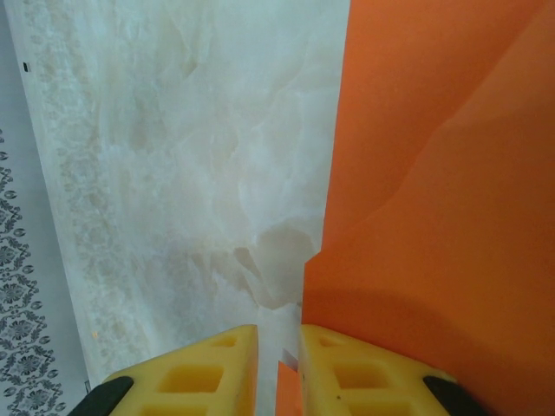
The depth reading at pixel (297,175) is 0.09 m.
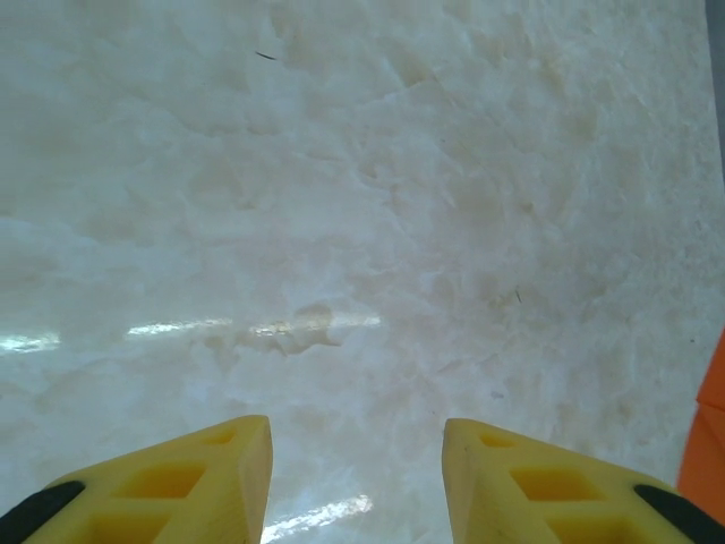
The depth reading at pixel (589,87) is 0.42 m.
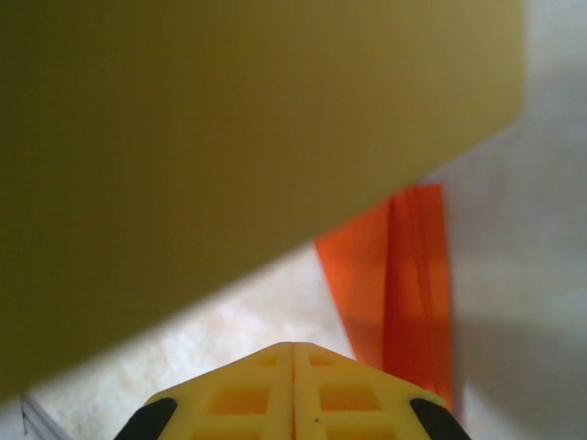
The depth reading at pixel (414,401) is 0.06 m.
